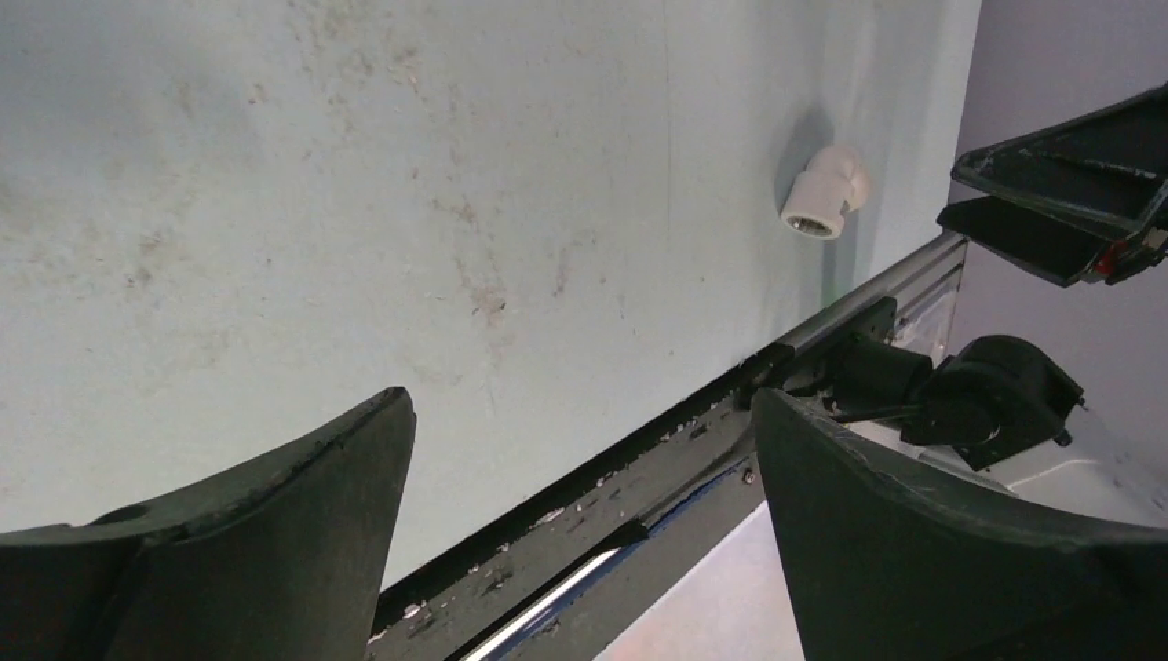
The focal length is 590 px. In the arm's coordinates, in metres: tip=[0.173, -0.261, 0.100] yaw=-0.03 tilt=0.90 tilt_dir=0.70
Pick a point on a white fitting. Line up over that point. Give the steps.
White fitting: at (833, 185)
Spot straight below the gripper: (402, 319)
Error right in the picture ~ 0.273 m
Error up in the picture ~ 0.032 m
Picture right, in the arm's axes = (cos(yaw), sin(yaw)) = (cos(-0.03), sin(-0.03)) = (1.000, -0.030)
Picture up, in the arm's axes = (-sin(yaw), cos(yaw)) = (0.030, 1.000)
Move = error right * picture right + error up * picture up = 0.273 * (1.000, -0.030) + 0.032 * (0.030, 1.000) = (0.274, 0.024) m
Target = tip + move = (0.173, -0.261) + (0.274, 0.024) = (0.447, -0.237) m
Length of the move = sqrt(0.274**2 + 0.024**2) = 0.275 m
Already lined up (within 0.02 m)? 0.275 >= 0.02, so no
